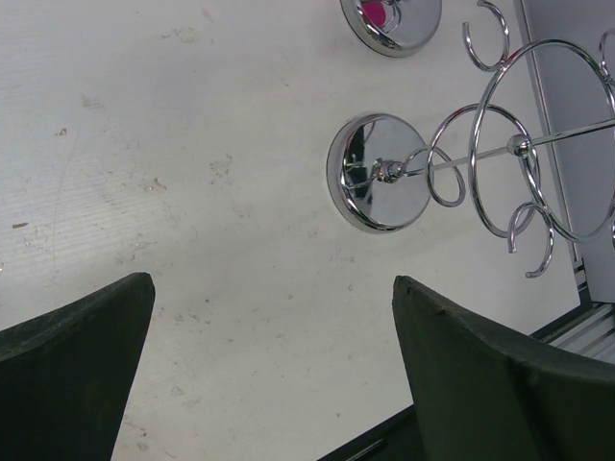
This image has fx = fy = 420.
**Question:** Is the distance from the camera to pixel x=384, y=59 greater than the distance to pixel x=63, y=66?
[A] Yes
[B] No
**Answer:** A

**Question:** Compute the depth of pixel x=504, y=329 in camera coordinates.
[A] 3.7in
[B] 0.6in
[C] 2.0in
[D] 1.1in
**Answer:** A

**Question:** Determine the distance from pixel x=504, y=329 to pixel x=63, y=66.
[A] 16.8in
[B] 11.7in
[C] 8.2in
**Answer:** A

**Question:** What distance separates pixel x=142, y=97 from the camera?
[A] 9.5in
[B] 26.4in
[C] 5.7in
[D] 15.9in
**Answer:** D

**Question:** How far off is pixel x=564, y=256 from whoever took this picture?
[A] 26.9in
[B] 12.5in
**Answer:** A

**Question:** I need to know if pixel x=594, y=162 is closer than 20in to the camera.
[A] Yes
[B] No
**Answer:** B

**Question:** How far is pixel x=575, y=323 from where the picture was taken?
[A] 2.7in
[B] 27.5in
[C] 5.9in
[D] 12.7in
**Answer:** B

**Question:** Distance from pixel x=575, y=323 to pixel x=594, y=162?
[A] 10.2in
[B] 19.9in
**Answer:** A

